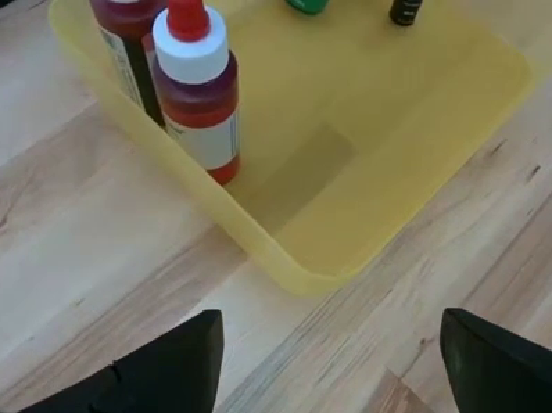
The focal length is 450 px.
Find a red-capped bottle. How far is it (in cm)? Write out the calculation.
Location: (194, 68)
Endpoints: (159, 93), (238, 91)
Size in the image = √((238 - 159)² + (93 - 91)²) = 79 px
Real size ≈ 3.1 cm
Distance from the camera = focal length × real size / size in the image = 450 × 3.1 / 79 = 17.7 cm
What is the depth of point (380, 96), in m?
0.283
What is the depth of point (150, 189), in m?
0.246
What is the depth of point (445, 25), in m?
0.310
